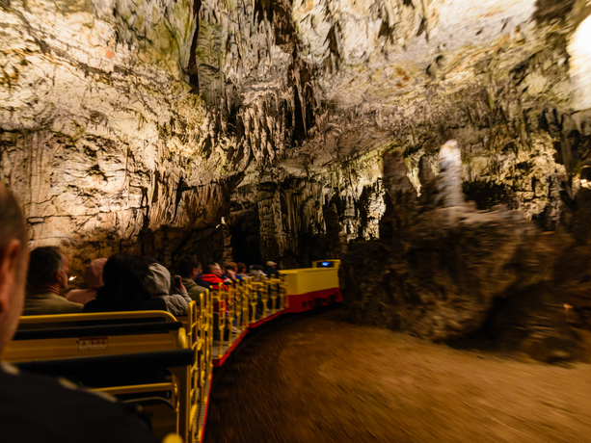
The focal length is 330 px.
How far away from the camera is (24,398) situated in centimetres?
46

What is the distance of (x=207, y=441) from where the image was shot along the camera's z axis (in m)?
2.63

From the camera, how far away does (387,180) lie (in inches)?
280

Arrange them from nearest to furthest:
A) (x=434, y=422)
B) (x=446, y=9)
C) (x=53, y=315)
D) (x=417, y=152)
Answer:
(x=53, y=315)
(x=434, y=422)
(x=446, y=9)
(x=417, y=152)

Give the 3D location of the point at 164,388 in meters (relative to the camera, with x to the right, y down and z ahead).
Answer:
(-0.65, 0.83, 1.66)

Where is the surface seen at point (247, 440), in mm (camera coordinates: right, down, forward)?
(-380, 1745, 2638)

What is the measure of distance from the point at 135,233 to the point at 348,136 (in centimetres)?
907

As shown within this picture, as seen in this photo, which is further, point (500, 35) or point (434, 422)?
point (500, 35)

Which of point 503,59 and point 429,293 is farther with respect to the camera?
point 503,59

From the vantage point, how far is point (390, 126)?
13592 mm

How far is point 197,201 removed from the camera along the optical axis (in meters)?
12.1

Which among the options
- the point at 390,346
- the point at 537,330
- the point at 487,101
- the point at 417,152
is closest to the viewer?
the point at 537,330

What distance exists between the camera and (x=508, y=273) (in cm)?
465

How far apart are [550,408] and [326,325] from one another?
13.6 ft

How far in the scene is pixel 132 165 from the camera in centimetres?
935

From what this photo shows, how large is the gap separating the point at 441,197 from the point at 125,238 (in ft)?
27.4

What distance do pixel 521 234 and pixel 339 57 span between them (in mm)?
7424

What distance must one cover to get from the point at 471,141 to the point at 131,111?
1288 cm

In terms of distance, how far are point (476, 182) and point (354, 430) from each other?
49.4ft

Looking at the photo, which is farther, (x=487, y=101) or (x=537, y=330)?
(x=487, y=101)

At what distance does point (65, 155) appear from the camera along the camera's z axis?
831cm

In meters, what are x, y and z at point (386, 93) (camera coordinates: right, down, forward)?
(3.22, -4.53, 11.59)

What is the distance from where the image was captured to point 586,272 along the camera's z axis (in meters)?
6.49
